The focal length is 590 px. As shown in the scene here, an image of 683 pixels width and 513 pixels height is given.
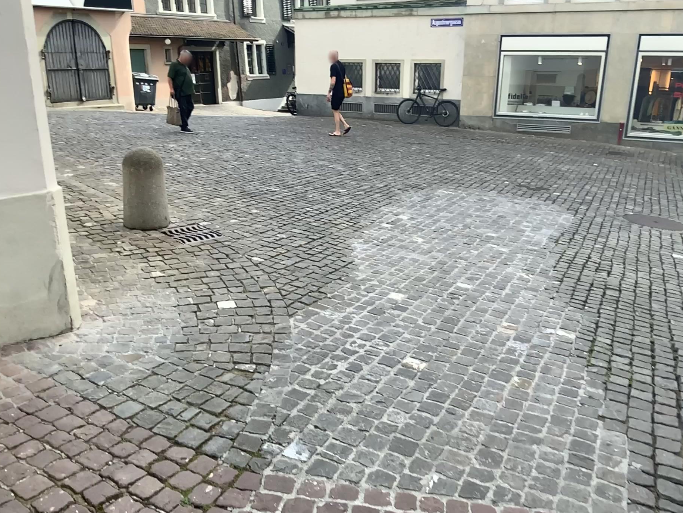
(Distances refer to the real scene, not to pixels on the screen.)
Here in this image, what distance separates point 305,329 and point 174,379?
89 centimetres

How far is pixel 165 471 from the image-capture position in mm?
2163

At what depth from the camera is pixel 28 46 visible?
2744mm

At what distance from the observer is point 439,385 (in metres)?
2.94

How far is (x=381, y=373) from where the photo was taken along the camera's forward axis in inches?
118

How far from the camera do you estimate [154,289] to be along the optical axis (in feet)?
12.7

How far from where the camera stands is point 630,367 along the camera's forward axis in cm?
331

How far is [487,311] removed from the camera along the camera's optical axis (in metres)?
3.97

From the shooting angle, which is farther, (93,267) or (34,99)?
(93,267)

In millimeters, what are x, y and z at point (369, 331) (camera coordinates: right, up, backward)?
(166, -440, -3478)

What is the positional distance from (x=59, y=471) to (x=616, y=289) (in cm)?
416

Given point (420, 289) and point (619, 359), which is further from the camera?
point (420, 289)

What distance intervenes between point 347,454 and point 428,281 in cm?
227

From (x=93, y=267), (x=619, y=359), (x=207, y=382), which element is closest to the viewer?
(x=207, y=382)

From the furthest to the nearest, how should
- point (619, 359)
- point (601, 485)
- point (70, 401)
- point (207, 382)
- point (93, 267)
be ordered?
1. point (93, 267)
2. point (619, 359)
3. point (207, 382)
4. point (70, 401)
5. point (601, 485)

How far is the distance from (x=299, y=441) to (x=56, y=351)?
4.65 ft

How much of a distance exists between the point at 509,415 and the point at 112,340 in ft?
6.72

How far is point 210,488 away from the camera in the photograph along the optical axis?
209 cm

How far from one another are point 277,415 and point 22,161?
1.71 m

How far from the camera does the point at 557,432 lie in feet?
8.53

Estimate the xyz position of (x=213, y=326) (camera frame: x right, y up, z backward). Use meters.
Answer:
(-0.73, -0.40, -3.39)

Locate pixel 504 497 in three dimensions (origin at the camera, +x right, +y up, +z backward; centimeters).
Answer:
(59, -87, -215)

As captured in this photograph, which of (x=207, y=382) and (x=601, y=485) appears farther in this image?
(x=207, y=382)
